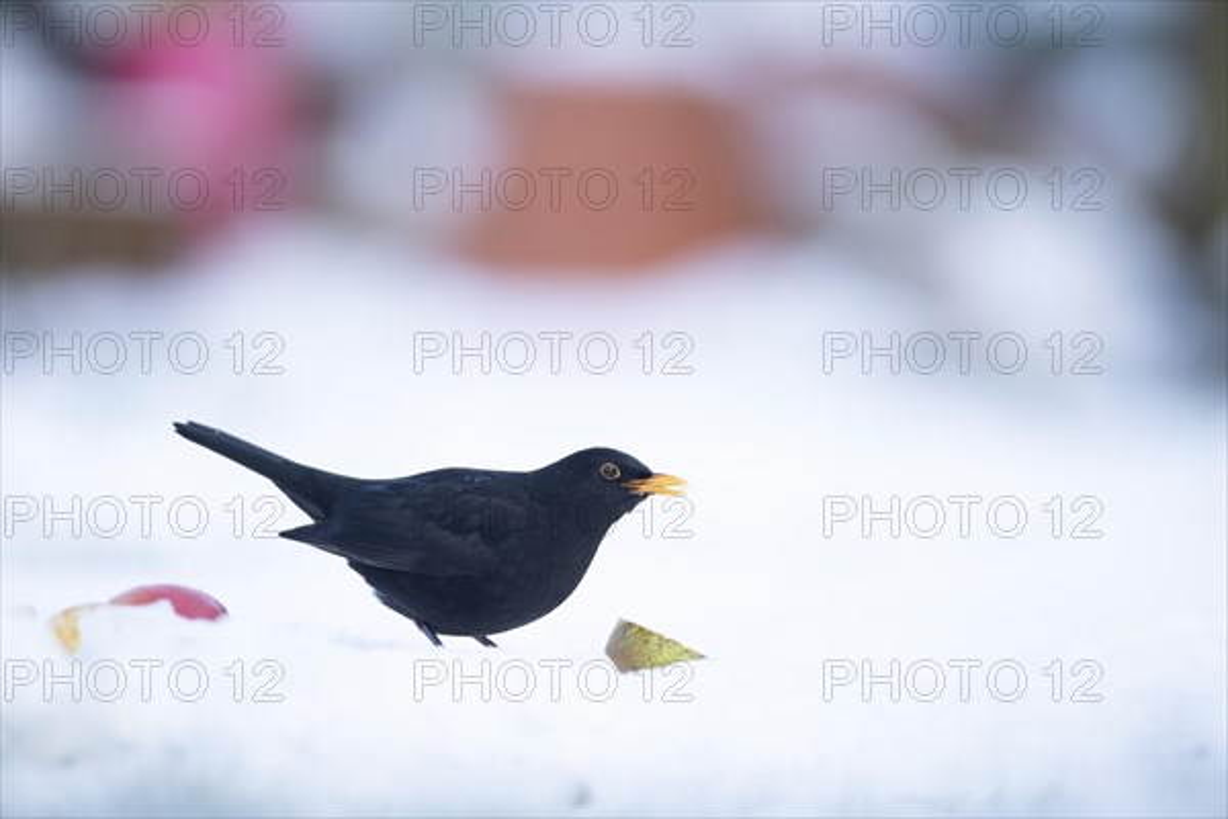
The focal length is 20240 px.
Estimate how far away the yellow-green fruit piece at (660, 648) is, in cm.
971.7
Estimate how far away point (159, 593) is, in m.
9.724
